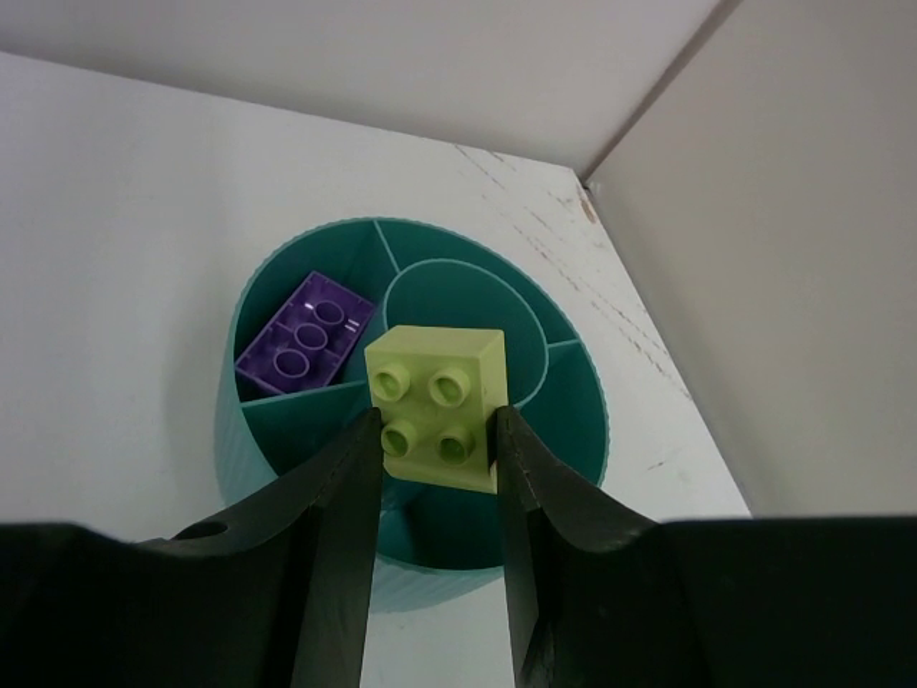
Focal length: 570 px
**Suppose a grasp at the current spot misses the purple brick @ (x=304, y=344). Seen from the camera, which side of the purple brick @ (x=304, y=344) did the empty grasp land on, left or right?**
right

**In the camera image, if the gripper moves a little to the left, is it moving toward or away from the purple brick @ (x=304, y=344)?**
toward

